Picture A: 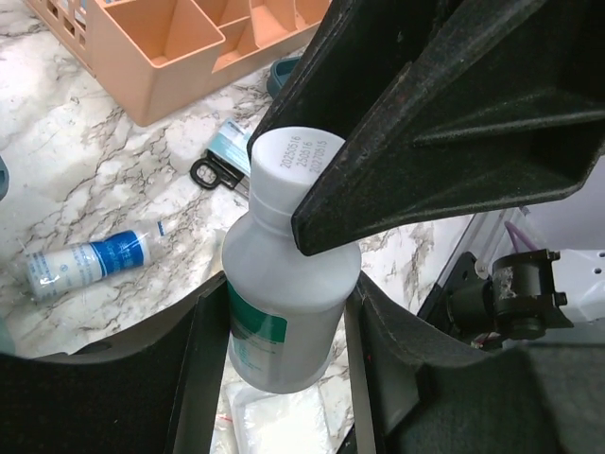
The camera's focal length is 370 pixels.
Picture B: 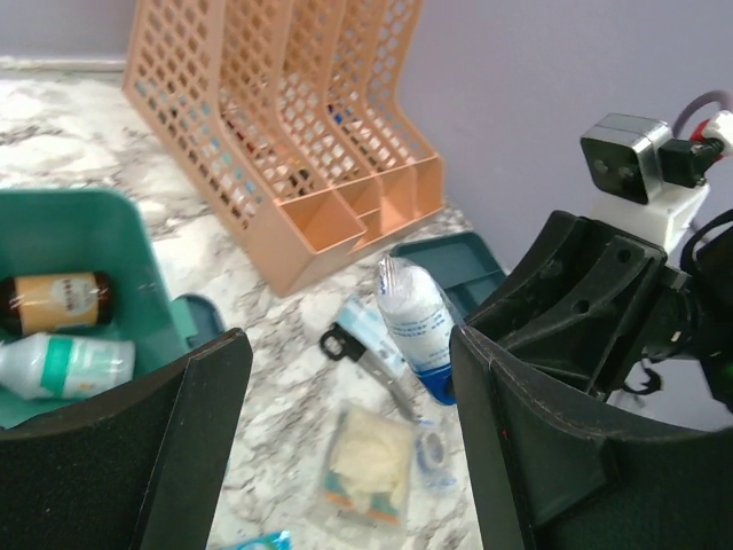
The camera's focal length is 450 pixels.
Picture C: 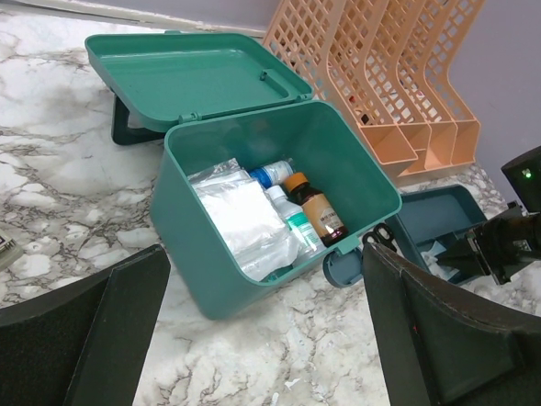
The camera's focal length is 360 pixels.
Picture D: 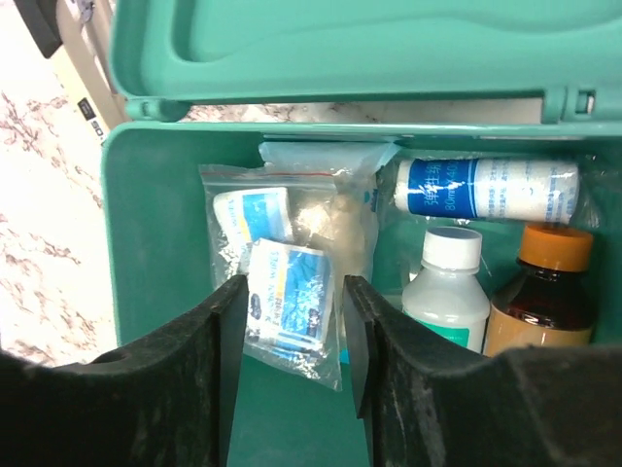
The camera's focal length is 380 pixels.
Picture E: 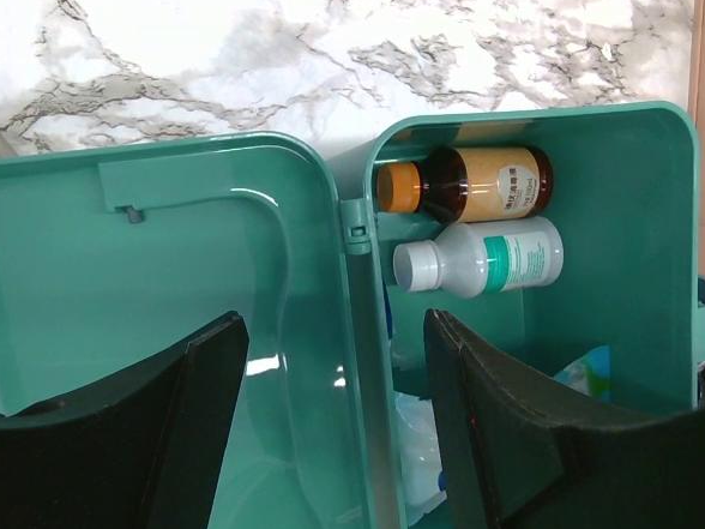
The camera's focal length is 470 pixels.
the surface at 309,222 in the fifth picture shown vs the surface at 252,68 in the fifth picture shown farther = surface at 252,68 in the fifth picture shown
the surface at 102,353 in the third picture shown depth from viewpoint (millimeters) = 95
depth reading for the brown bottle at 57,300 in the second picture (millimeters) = 324
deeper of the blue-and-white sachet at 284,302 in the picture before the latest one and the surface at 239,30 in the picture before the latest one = blue-and-white sachet at 284,302 in the picture before the latest one
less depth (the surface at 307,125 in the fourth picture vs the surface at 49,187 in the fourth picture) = surface at 307,125 in the fourth picture
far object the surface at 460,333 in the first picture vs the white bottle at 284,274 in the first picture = surface at 460,333 in the first picture
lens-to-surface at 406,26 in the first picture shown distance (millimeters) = 114
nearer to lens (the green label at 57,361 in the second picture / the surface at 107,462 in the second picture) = surface at 107,462 in the second picture
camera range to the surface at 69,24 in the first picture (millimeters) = 338
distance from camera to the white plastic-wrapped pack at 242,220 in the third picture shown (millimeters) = 331
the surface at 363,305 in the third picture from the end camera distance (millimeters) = 446
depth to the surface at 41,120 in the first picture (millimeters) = 322
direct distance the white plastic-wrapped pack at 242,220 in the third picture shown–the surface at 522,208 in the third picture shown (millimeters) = 394
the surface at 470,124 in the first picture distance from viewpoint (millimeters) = 83
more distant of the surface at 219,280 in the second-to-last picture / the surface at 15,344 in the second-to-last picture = surface at 15,344 in the second-to-last picture
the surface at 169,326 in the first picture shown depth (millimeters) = 87
